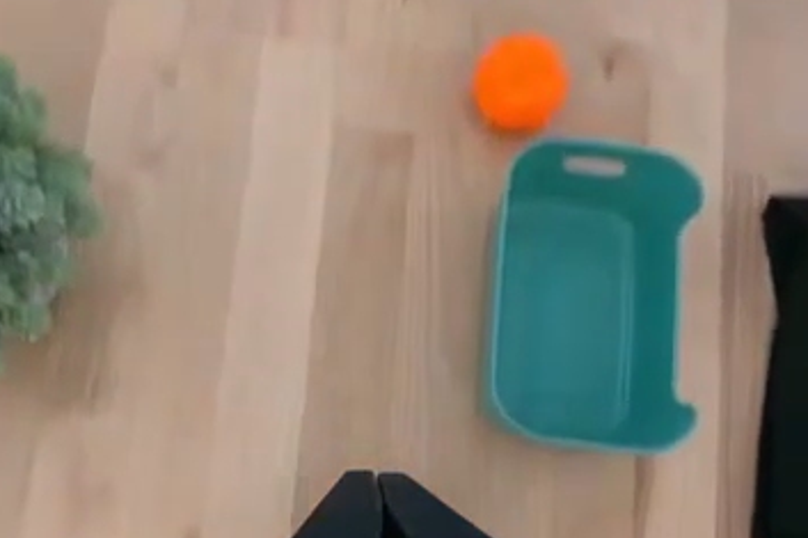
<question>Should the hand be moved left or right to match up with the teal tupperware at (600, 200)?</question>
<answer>To center on the teal tupperware, the arm must translate right.</answer>
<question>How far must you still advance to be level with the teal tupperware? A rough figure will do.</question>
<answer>Along the tool axis, the teal tupperware sits beyond the tool tip by 33 centimetres.</answer>
